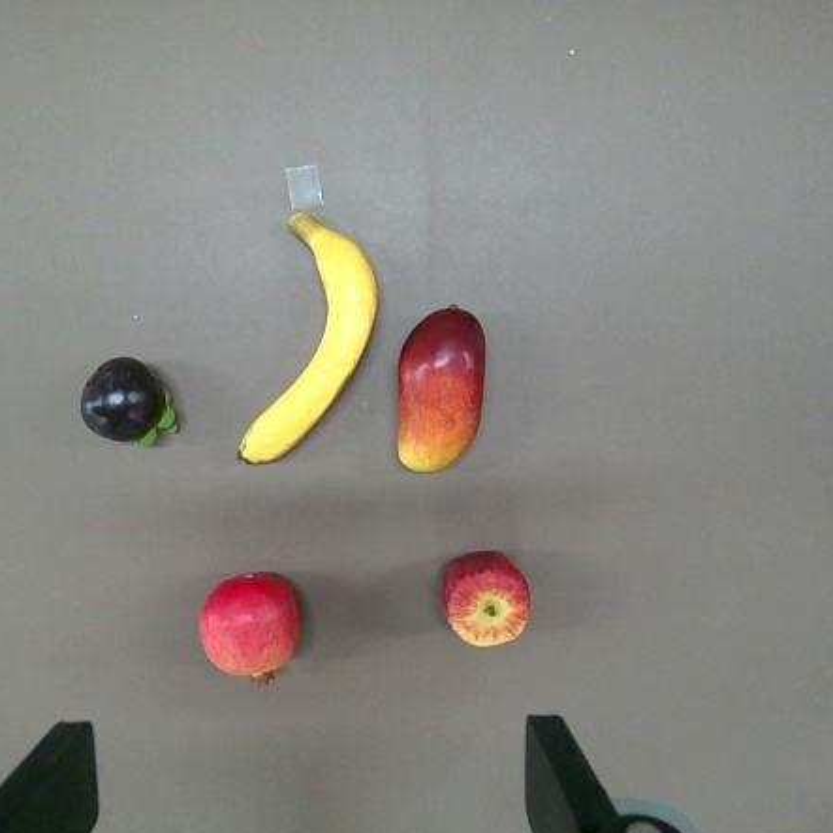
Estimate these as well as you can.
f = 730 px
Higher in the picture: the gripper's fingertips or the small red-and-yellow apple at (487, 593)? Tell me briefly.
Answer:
In the picture, the small red-and-yellow apple at (487, 593) appears higher than the gripper's fingertips.
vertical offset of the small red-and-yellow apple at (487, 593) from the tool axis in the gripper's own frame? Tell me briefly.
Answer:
It's 6.8 cm down in the gripper's frame.
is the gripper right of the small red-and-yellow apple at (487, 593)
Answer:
no
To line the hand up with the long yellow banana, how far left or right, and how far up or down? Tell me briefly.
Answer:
Go 0.1 cm right and 15.9 cm up.
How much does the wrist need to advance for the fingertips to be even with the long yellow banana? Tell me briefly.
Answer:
Estimated 37.8 cm.
